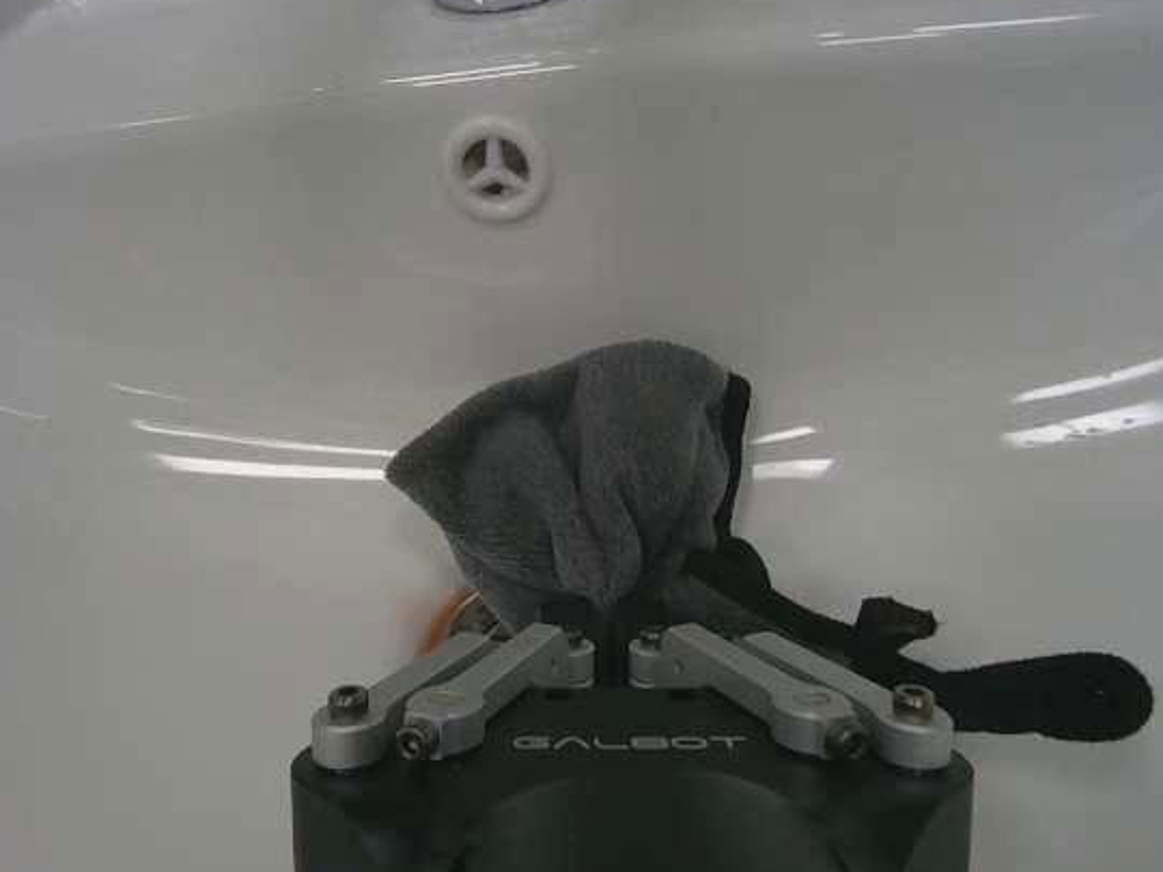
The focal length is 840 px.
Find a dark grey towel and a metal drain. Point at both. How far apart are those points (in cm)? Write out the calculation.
Dark grey towel: pixel (517, 500), depth: about 19.5 cm
Metal drain: pixel (494, 158), depth: about 21.3 cm
Difference across the image: about 8.6 cm
Depth difference = 21.3 - 19.5 = 1.8 cm
Distance = sqrt(difference across the image^2 + depth difference^2) = sqrt(8.6^2 + 1.8^2) = 8.8 cm
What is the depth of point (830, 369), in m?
0.225
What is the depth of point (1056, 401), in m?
0.201
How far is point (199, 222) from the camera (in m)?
0.235
